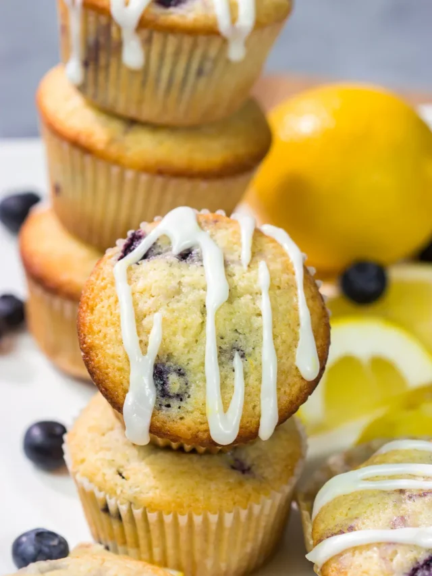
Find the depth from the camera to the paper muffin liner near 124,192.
0.400 meters

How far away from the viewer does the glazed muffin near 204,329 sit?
0.312 meters

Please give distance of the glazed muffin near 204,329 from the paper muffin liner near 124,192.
0.101 meters

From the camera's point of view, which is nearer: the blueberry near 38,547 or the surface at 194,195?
The blueberry near 38,547

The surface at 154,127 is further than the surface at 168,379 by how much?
0.088 meters

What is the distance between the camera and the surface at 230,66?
0.378 meters

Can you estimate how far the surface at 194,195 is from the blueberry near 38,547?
0.125 meters

